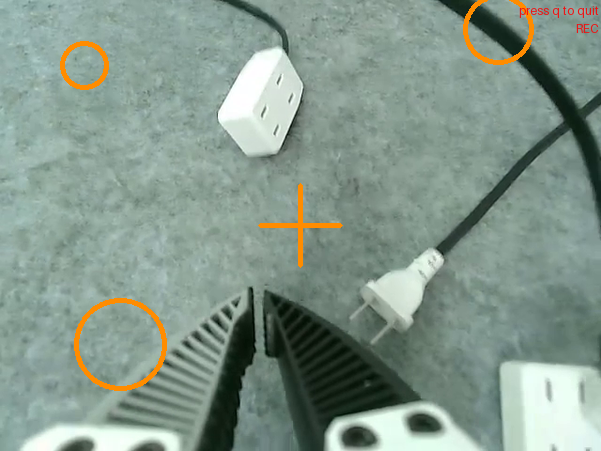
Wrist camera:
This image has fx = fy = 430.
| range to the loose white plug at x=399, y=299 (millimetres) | 165 |
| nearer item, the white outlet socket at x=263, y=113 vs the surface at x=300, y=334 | surface at x=300, y=334 |
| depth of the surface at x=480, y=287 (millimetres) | 182 |
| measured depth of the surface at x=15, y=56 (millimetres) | 213 |
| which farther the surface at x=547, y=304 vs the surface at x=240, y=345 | surface at x=547, y=304 |
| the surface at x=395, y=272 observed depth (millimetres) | 173 |
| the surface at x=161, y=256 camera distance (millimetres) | 175 |
